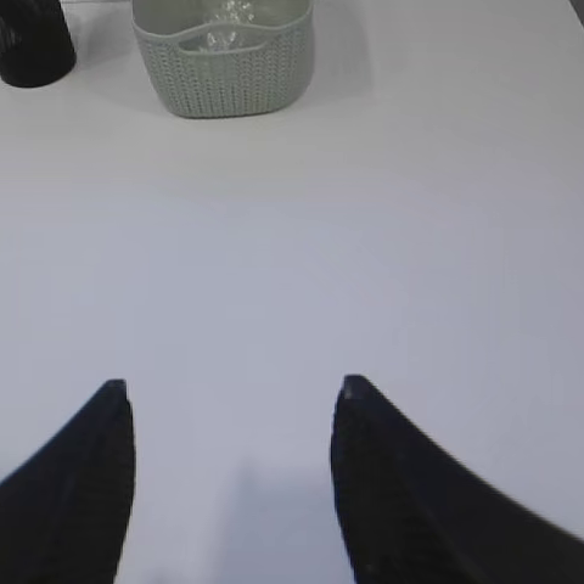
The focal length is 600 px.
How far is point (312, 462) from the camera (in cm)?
34.9
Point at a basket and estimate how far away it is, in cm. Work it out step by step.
Position in the image: (223, 62)
Edges: (142, 59), (313, 59)
Apparent size = 313 - 142 = 171 px
Physical size: about 14.7 cm
Distance from the camera = focal length * physical size / apparent size = 600 * 14.7 / 171 = 51.6 cm
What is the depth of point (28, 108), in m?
0.571
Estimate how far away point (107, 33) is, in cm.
64.0
